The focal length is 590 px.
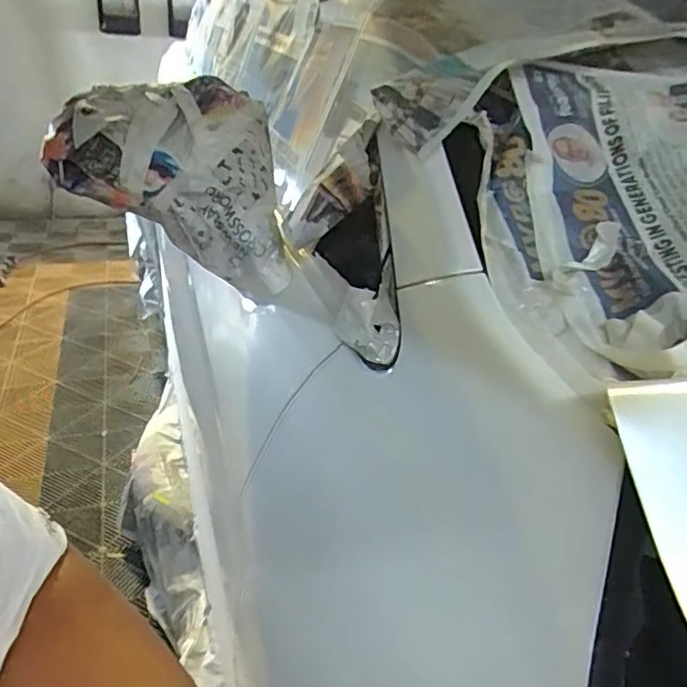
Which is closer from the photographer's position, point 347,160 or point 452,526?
point 452,526

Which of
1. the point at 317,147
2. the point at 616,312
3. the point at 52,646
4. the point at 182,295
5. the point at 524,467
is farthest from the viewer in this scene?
the point at 182,295

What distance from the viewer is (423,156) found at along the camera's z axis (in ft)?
1.70

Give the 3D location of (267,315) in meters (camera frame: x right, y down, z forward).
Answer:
(-0.087, -0.032, 0.674)

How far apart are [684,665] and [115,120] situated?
2.246ft

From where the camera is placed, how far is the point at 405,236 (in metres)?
0.54

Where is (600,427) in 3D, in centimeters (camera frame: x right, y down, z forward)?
(15.7, 5.1, 36.0)

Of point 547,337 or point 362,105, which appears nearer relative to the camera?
point 547,337

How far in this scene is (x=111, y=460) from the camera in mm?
2093

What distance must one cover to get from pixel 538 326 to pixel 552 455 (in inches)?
3.59

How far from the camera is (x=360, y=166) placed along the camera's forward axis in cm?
60.3

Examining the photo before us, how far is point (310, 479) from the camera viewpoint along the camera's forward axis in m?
0.51

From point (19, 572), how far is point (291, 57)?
0.84 meters

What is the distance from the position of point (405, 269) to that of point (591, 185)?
173 mm

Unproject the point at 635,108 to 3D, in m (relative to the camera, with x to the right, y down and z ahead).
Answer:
(0.260, -0.209, 0.526)

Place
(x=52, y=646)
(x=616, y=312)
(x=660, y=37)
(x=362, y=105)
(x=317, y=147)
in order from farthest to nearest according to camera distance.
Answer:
(x=317, y=147) > (x=362, y=105) > (x=660, y=37) > (x=616, y=312) > (x=52, y=646)

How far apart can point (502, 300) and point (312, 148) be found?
0.42 metres

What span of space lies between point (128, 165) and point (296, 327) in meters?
0.26

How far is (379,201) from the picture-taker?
60.1 centimetres

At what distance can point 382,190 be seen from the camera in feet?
1.96

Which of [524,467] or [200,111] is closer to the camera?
[524,467]

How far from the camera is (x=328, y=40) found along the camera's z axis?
32.82 inches

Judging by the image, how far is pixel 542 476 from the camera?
0.38m
